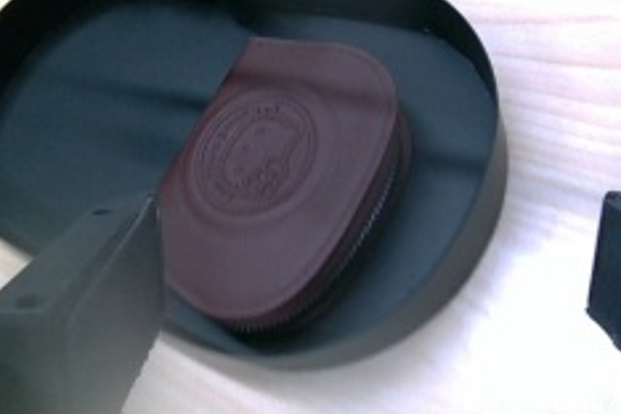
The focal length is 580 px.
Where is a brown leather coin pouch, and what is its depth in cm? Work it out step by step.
Location: (287, 195)
Edges: (202, 308), (363, 51)
Span in the image = √((363 − 202)² + (308 − 51)²) = 303 px
Physical span ≈ 10.5 cm
Distance from the camera = focal length × physical span ÷ span in the image = 580 × 10.5 ÷ 303 = 20.1 cm
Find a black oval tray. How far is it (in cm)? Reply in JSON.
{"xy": [481, 205], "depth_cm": 17.2}
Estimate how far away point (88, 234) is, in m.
0.083
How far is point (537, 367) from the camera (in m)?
0.169
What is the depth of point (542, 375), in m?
0.168
